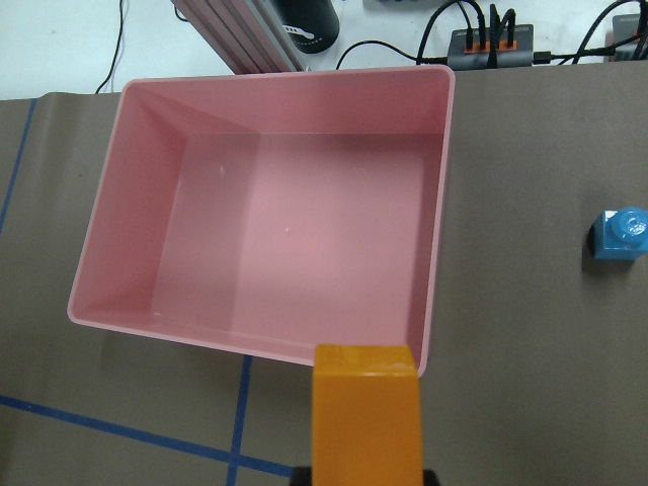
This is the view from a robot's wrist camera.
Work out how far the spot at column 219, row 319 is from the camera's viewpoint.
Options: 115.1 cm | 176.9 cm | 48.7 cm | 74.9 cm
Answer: 48.7 cm
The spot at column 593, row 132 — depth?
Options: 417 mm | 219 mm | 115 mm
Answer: 417 mm
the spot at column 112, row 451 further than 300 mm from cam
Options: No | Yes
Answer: Yes
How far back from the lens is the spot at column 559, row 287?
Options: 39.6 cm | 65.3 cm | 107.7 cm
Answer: 39.6 cm
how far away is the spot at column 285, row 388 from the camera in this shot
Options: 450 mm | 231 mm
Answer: 450 mm
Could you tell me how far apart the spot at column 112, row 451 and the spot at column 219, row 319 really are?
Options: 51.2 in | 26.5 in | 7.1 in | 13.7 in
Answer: 7.1 in
